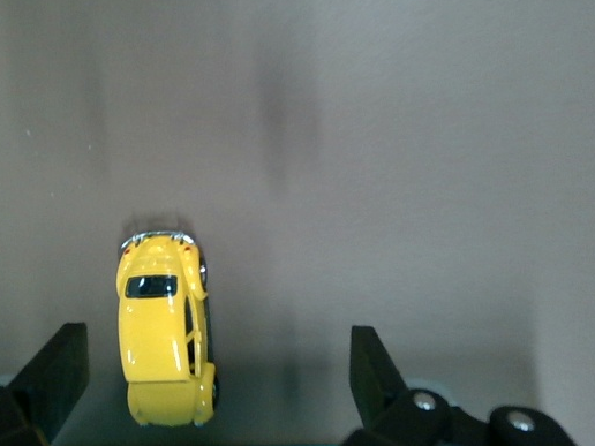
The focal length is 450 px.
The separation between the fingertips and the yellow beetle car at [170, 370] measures 7.0 cm.
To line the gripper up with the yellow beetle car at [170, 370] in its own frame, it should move 2.9 cm left and 4.2 cm down.
